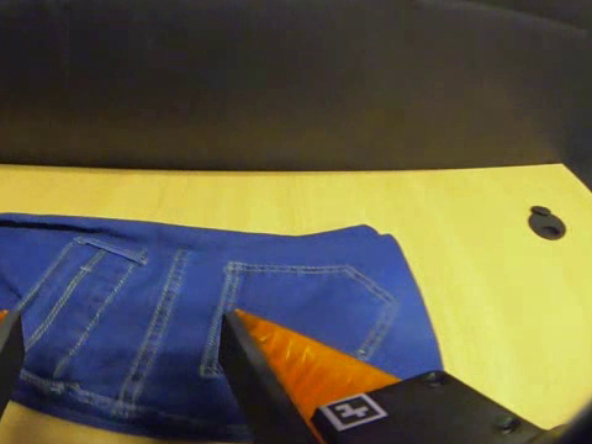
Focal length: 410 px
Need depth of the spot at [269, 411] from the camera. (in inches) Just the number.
4.0

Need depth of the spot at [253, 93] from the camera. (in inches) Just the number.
14.5

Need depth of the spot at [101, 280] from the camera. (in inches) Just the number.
10.0

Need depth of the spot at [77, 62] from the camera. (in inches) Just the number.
12.0

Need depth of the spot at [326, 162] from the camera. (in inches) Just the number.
17.9

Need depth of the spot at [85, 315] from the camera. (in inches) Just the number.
9.1

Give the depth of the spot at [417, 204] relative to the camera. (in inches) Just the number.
16.6

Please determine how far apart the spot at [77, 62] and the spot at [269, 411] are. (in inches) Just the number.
14.6

